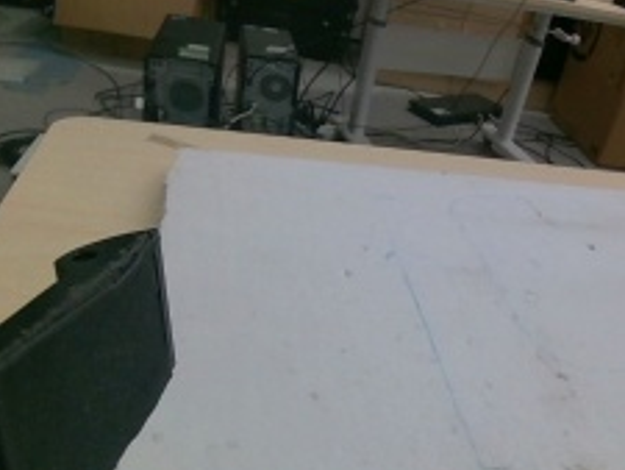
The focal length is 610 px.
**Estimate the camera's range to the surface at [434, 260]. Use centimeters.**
35.2cm

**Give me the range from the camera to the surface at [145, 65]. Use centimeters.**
148.7cm

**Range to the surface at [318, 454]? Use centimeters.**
23.2cm

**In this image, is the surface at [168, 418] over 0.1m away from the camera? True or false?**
true

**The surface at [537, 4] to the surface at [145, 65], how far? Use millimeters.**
975mm

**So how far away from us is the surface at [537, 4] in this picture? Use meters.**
1.452m

